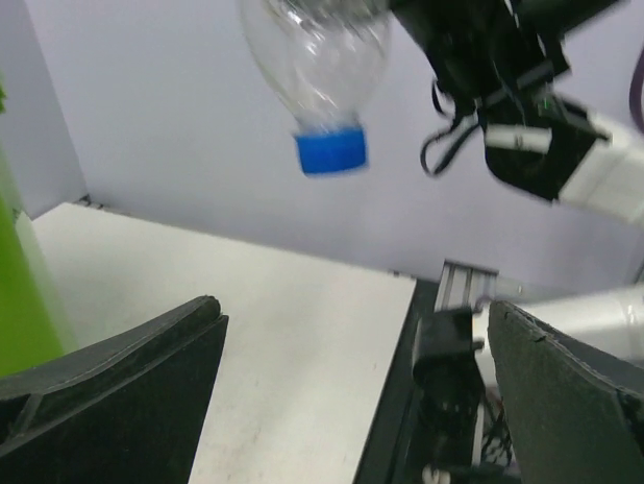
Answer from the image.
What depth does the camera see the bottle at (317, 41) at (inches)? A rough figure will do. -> approx. 6 inches
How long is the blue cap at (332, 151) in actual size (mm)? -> approx. 28 millimetres
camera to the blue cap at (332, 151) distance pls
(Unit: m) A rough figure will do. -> approx. 0.18 metres
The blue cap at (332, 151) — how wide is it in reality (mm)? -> approx. 16 millimetres
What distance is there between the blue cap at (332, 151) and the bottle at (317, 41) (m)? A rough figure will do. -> approx. 0.04 metres
